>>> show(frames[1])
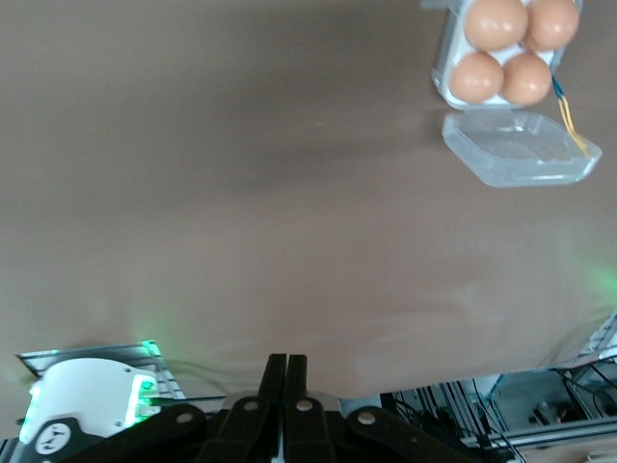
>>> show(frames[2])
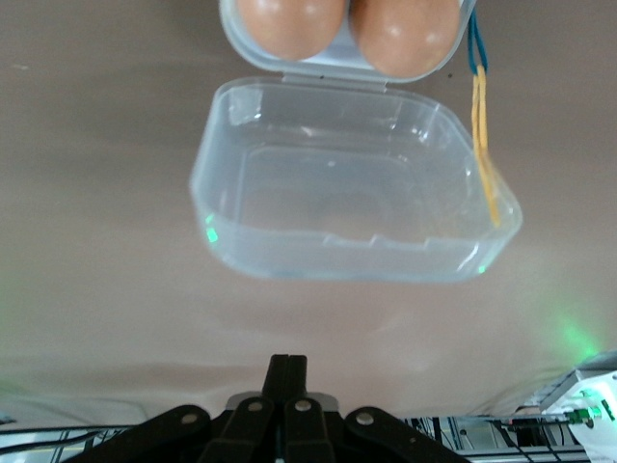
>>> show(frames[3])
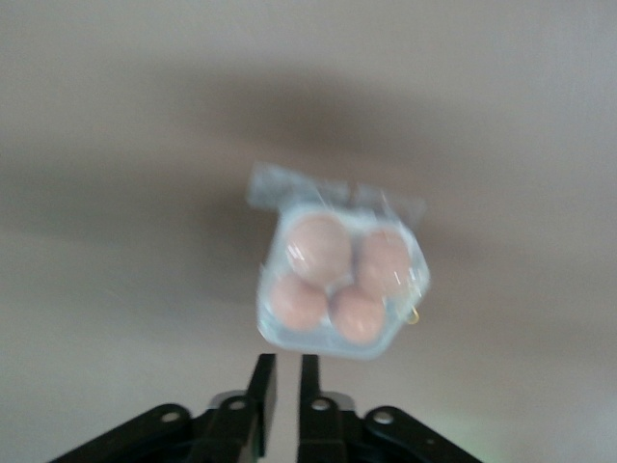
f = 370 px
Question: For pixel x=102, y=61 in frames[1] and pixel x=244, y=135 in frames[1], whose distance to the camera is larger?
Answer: Pixel x=244, y=135 in frames[1]

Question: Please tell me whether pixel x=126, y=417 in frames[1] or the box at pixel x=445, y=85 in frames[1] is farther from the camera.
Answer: Pixel x=126, y=417 in frames[1]

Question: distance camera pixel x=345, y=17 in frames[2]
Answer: 0.147 metres

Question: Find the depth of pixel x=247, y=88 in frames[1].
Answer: 0.347 metres

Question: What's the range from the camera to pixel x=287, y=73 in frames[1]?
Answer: 0.343 metres

